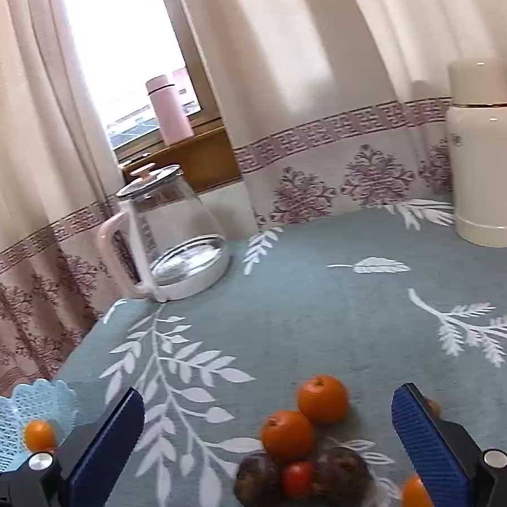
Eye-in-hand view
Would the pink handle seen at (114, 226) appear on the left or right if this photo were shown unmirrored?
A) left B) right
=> A)
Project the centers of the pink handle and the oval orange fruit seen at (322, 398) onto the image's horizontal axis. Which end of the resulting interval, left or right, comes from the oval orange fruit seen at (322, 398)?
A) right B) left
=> A)
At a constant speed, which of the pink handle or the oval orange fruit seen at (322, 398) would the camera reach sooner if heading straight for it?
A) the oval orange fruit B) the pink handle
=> A)
